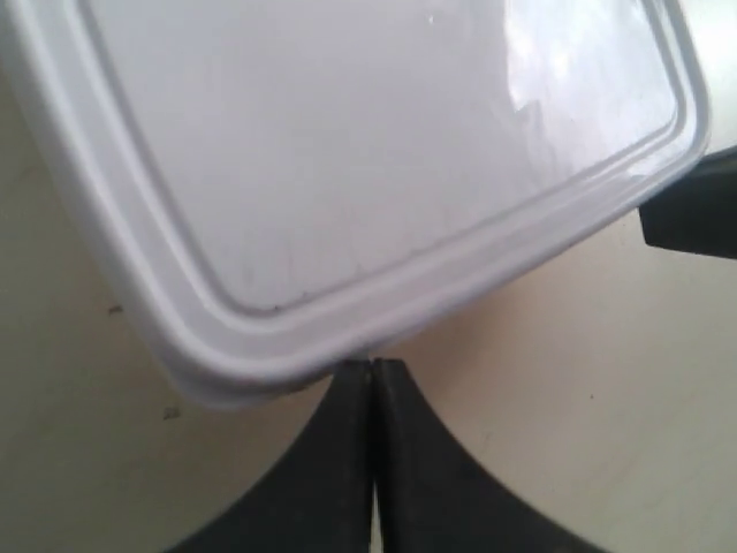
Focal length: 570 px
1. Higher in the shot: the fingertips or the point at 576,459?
the fingertips
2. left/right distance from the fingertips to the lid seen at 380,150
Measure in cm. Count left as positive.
-0.2
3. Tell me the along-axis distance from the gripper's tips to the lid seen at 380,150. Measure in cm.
4.8
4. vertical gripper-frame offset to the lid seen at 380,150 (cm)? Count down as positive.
-4.4
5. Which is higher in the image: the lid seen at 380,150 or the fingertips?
the lid seen at 380,150
